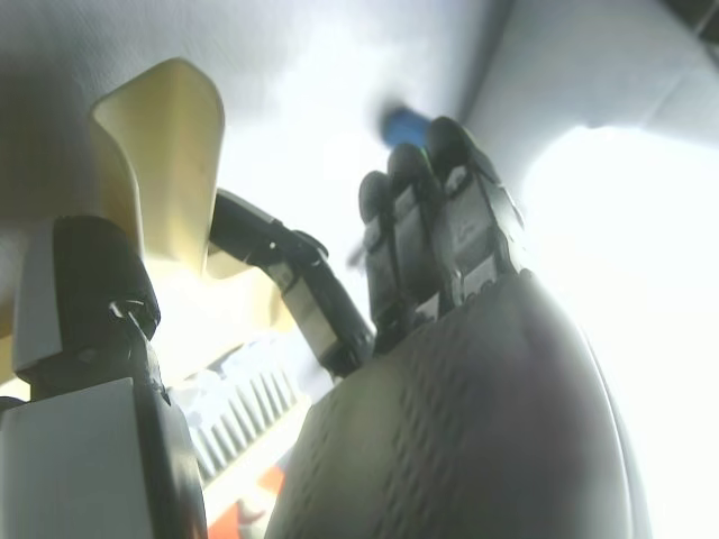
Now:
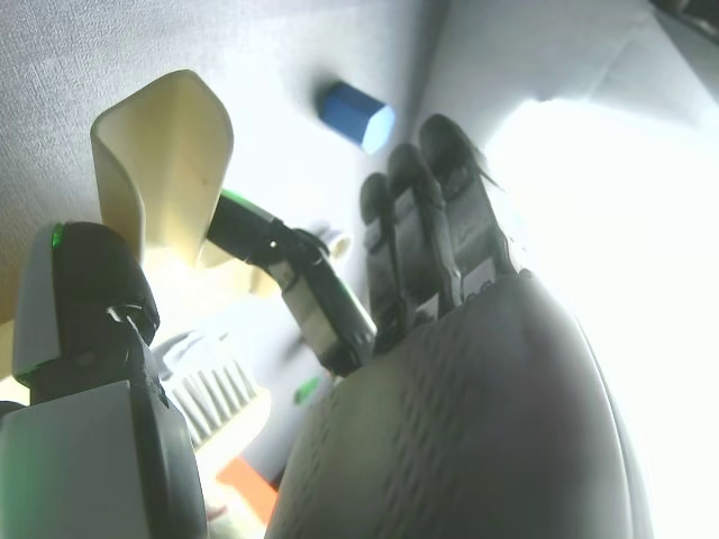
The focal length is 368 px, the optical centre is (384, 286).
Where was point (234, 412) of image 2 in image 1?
[277, 417]
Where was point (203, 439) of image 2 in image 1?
[249, 443]
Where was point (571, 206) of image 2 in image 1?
[614, 228]
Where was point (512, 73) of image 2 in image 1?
[563, 101]
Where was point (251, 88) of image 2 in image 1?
[332, 113]
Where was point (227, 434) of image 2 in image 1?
[270, 438]
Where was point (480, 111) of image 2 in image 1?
[527, 135]
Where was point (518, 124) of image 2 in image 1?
[566, 148]
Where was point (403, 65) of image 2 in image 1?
[457, 91]
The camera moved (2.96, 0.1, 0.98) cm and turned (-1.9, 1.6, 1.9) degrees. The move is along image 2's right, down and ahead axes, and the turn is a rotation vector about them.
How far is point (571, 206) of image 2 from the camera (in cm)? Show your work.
In image 1: (614, 228)
Lens distortion: small
Corrected for the turn = (614, 228) rotated by (1.9, -1.6, -1.9) degrees = (599, 209)
Disparity in x = 599 - 571 = 28 px
Pixels from centre = 599 - 384 = 215 px
Depth = (focal length * move right - pixels from centre * move ahead) / disparity = (368 * 2.96 - 215 * 0.98) / 28 = (1089.28 - 210.7) / 28 = 878.58 / 28 = 31.4 cm
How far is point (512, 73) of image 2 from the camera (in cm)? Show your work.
In image 1: (563, 101)
Lens distortion: small
Corrected for the turn = (563, 101) rotated by (1.9, -1.6, -1.9) degrees = (547, 82)
Disparity in x = 547 - 512 = 35 px
Pixels from centre = 547 - 384 = 163 px
Depth = (focal length * move right - pixels from centre * move ahead) / disparity = (368 * 2.96 - 163 * 0.98) / 35 = (1089.28 - 159.74) / 35 = 929.54 / 35 = 26.6 cm
